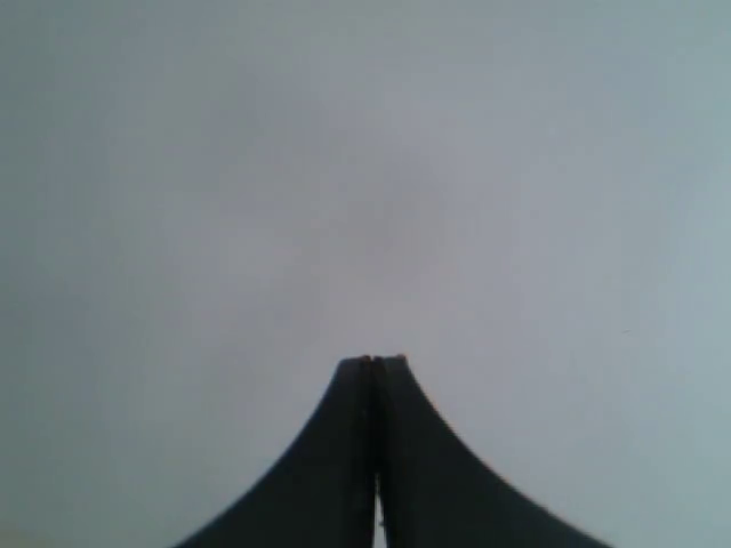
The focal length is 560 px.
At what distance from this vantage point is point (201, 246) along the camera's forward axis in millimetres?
445

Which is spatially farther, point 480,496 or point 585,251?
point 585,251

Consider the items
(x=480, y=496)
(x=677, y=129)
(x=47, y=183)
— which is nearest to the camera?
(x=480, y=496)

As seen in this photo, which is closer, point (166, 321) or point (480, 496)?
point (480, 496)

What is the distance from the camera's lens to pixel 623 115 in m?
0.420

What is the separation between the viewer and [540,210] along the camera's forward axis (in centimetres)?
42.9

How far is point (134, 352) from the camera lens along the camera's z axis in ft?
1.502

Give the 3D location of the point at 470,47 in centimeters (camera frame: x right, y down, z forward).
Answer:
(7.9, -14.9, 42.0)

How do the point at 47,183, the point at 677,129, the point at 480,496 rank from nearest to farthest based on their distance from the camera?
1. the point at 480,496
2. the point at 677,129
3. the point at 47,183

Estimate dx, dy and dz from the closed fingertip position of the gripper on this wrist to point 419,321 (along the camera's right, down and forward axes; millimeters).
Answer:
(43, 26, 322)

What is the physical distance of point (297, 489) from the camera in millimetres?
71

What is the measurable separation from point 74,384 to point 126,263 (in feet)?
0.362

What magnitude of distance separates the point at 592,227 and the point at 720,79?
0.456 feet

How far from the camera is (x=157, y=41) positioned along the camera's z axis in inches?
17.03

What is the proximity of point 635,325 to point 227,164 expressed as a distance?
1.106 ft

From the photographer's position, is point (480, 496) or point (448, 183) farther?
point (448, 183)

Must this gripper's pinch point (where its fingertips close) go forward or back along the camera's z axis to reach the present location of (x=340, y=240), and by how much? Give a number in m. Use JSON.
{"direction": "forward", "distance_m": 0.319}

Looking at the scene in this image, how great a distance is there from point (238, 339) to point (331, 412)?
0.375 meters

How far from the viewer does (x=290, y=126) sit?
0.433 metres

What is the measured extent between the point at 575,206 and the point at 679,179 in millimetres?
77

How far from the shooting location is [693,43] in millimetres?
413

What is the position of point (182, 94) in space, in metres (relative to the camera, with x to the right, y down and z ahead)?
(-0.139, -0.119, 0.435)

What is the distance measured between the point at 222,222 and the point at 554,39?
28.6 cm

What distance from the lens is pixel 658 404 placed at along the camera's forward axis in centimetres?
43.8

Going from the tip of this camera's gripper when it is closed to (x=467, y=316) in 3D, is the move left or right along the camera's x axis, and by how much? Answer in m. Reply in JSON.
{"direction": "right", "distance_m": 0.080}

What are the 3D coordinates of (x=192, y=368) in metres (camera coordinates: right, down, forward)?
(-0.138, 0.097, 0.456)

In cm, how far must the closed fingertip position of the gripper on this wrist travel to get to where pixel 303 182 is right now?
33.1
